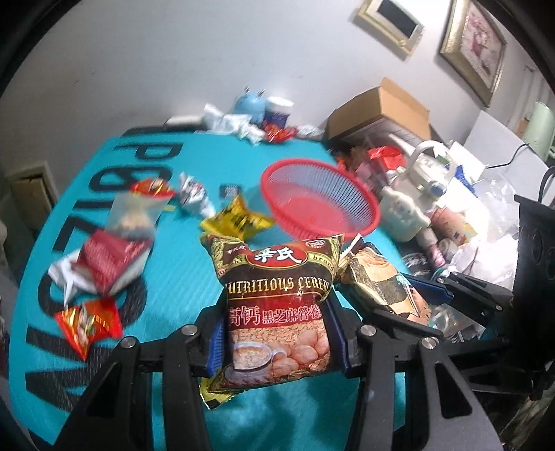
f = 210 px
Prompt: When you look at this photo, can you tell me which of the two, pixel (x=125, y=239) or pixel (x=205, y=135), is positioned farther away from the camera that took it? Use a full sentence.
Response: Looking at pixel (x=125, y=239) and pixel (x=205, y=135), the one further back is pixel (x=205, y=135).

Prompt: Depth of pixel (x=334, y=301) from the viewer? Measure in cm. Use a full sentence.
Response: The camera depth at pixel (x=334, y=301) is 9.5 cm.

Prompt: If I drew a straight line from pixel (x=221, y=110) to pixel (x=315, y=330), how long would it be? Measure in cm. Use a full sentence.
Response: The distance separating pixel (x=221, y=110) and pixel (x=315, y=330) is roughly 61.1 cm.

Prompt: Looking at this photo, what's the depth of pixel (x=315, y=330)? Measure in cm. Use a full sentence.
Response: The image puts pixel (x=315, y=330) at a depth of 8.0 cm.

